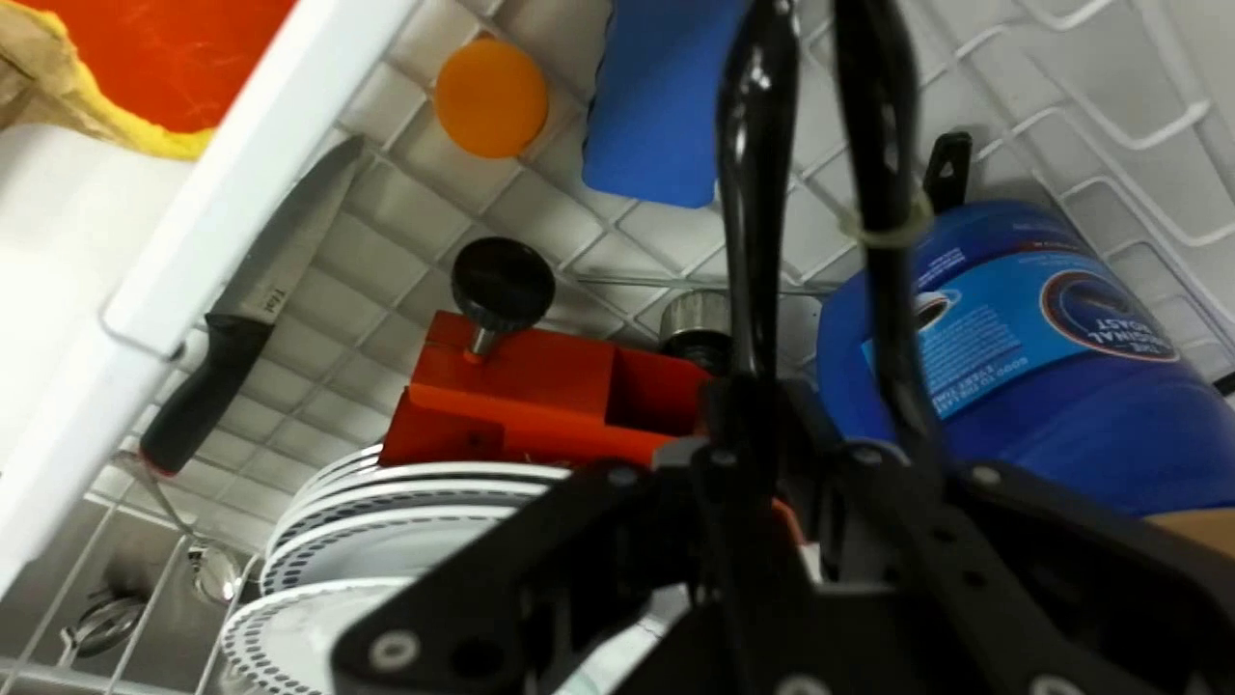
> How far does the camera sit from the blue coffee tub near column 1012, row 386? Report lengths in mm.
~221 millimetres
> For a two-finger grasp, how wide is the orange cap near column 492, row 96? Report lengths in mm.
~40 millimetres
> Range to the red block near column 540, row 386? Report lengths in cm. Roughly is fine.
~29 centimetres
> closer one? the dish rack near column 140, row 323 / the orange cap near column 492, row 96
the dish rack
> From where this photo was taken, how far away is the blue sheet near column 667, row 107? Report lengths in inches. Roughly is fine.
~10 inches
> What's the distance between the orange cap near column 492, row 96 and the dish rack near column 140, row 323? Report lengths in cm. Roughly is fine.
~14 centimetres
